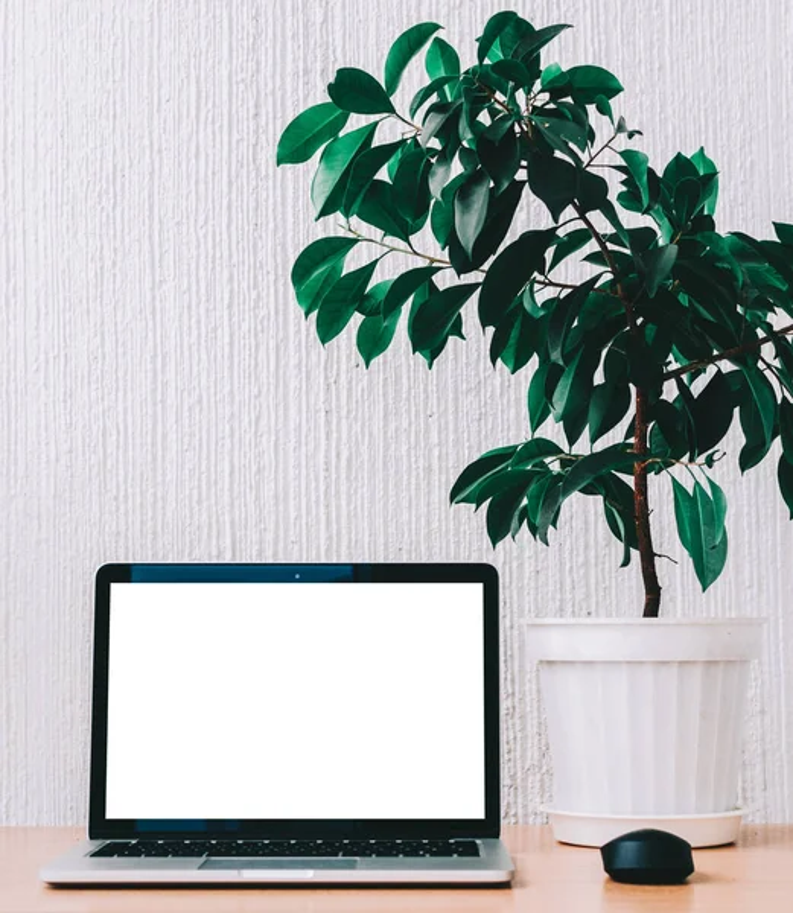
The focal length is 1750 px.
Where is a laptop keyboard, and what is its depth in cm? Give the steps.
Location: (289, 849)
Endpoints: (92, 852), (478, 846)
Apparent span = √((478 − 92)² + (852 − 846)²) = 386 px
Physical span ≈ 29.2 cm
Depth = focal length × physical span ÷ apparent span = 1750 × 29.2 ÷ 386 = 132.4 cm
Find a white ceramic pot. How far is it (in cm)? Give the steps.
Location: (644, 725)
Endpoints: (638, 618), (650, 825)
Apparent span = √((650 − 638)² + (825 − 618)²) = 207 px
Physical span ≈ 16.0 cm
Depth = focal length × physical span ÷ apparent span = 1750 × 16.0 ÷ 207 = 135.3 cm
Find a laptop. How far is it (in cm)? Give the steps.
Location: (292, 725)
Endpoints: (92, 738), (498, 711)
Apparent span = √((498 − 92)² + (738 − 711)²) = 407 px
Physical span ≈ 32.2 cm
Depth = focal length × physical span ÷ apparent span = 1750 × 32.2 ÷ 407 = 138.5 cm
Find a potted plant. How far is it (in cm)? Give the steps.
Location: (588, 372)
Endpoints: (436, 25), (734, 834)
Apparent span = √((734 − 436)² + (834 − 25)²) = 862 px
Physical span ≈ 66.1 cm
Depth = focal length × physical span ÷ apparent span = 1750 × 66.1 ÷ 862 = 134.2 cm
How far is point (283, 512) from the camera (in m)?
1.551
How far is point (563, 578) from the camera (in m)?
1.543
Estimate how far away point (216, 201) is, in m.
1.585
